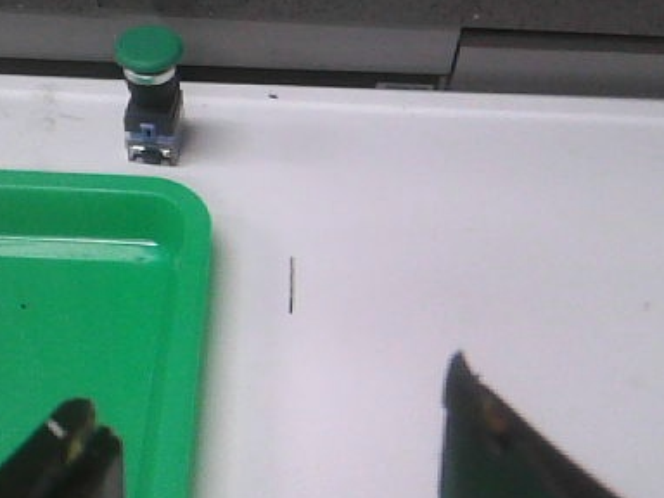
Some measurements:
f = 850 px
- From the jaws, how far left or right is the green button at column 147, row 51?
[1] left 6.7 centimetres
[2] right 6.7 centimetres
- 1
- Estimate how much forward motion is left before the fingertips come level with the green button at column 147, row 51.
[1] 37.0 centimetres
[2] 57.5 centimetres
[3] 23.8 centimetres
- 1
